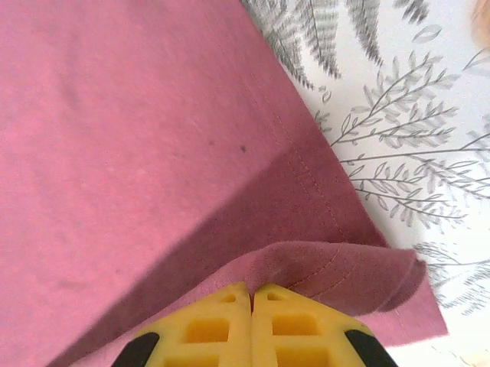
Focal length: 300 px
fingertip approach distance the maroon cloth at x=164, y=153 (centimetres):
9.1
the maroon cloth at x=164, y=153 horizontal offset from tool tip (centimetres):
left by 4.7
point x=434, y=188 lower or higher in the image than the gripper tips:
higher
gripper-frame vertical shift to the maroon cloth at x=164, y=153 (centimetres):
up by 1.6
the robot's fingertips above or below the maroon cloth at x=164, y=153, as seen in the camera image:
below
